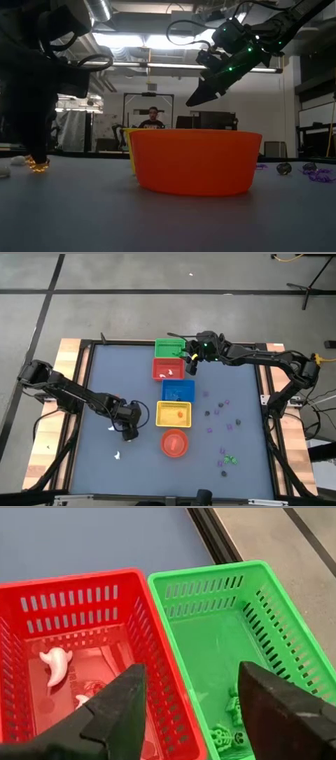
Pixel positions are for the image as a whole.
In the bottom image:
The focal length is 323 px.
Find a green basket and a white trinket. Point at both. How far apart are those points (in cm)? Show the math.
Green basket: pixel (250, 638), depth ≈ 30.4 cm
White trinket: pixel (55, 664), depth ≈ 24.8 cm
Offset across the image ≈ 16.7 cm
Depth offset = 30.4 - 24.8 = 5.6 cm
Total distance = √(offset across the image² + depth offset²) = √(16.7² + 5.6²) = 17.6 cm
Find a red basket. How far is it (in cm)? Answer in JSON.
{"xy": [82, 664], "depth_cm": 26.4}
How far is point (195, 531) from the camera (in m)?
0.382
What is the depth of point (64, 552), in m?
0.333
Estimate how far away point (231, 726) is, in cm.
25.5
